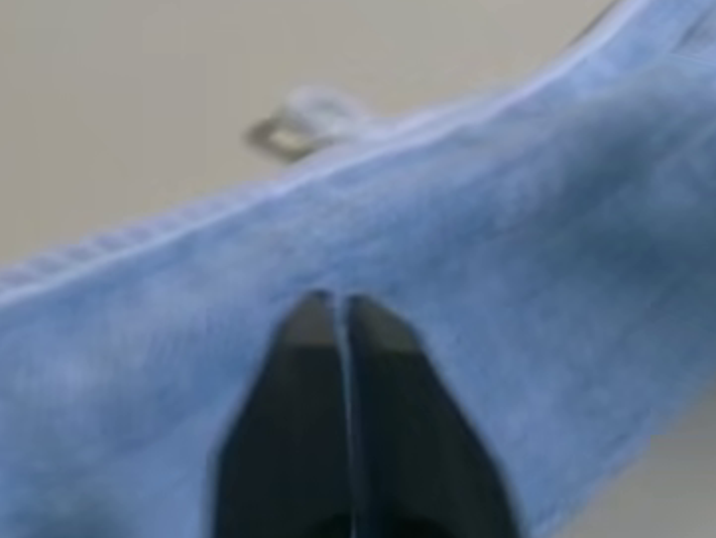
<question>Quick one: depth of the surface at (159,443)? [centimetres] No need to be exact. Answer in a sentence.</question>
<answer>The surface at (159,443) has a depth from the camera of 15 centimetres.</answer>
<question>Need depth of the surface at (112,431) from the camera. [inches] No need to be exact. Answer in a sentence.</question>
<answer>In camera coordinates, the surface at (112,431) has a depth of 6 inches.</answer>
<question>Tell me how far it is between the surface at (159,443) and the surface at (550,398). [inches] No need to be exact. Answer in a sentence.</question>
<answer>The surface at (159,443) and the surface at (550,398) are 4 inches apart.</answer>
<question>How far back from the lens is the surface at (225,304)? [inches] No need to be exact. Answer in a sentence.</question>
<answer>The distance between the lens and the surface at (225,304) is 7 inches.</answer>
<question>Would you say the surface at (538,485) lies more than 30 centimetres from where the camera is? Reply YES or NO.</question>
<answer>NO.</answer>
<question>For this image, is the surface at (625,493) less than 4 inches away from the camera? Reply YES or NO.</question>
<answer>NO.</answer>
